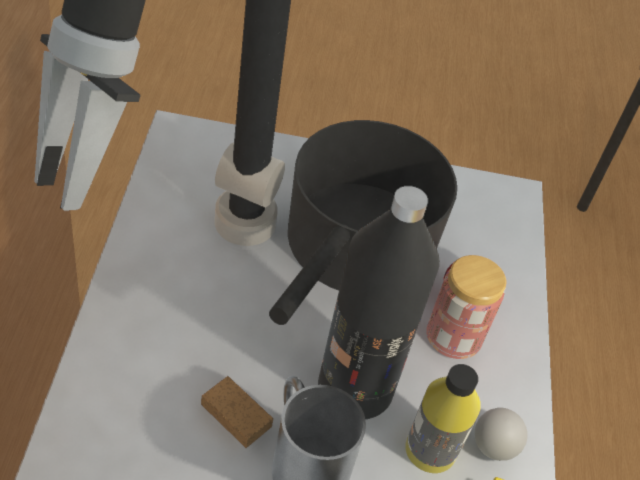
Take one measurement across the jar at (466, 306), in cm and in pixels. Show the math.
Actual size ≈ 6.7 cm
Opposite edges: (438, 296), (494, 317)
Size in pixels = √((494 - 438)² + (317 - 296)²) = 60 px
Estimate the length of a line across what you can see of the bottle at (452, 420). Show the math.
Actual size ≈ 5.6 cm
Opposite edges: (419, 407), (470, 428)
Size in pixels = √((470 - 419)² + (428 - 407)²) = 55 px
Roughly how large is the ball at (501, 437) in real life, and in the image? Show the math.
Actual size ≈ 5.5 cm
Opposite edges: (501, 408), (501, 460)
Size in pixels = 460 - 408 = 52 px
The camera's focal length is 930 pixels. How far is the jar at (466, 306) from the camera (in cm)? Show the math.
Depth = focal length · actual size / size in pixels = 930 · 6.7 / 60 = 103.8 cm
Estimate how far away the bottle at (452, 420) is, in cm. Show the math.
Depth = focal length · actual size / size in pixels = 930 · 5.6 / 55 = 94.7 cm
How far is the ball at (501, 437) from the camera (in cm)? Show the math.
Depth = focal length · actual size / size in pixels = 930 · 5.5 / 52 = 98.4 cm
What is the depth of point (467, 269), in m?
1.041
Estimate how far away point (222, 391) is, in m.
1.012
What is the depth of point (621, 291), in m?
2.215
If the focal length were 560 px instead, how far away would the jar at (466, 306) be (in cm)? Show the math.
Depth = focal length · actual size / size in pixels = 560 · 6.7 / 60 = 62.5 cm
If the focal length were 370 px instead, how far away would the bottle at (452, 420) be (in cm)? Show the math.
Depth = focal length · actual size / size in pixels = 370 · 5.6 / 55 = 37.7 cm
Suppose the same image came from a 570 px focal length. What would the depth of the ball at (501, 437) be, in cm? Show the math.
Depth = focal length · actual size / size in pixels = 570 · 5.5 / 52 = 60.3 cm
